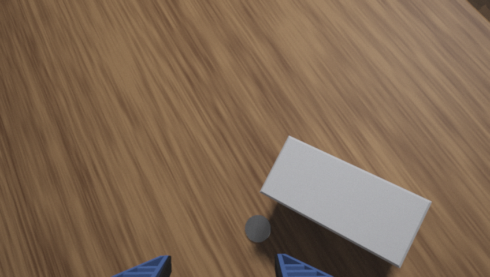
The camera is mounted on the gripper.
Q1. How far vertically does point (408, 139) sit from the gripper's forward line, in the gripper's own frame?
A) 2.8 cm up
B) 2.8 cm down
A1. A)

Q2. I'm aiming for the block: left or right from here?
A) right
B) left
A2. A)

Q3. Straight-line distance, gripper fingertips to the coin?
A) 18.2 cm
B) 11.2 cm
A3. A)

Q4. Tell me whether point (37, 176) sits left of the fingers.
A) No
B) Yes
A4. B)

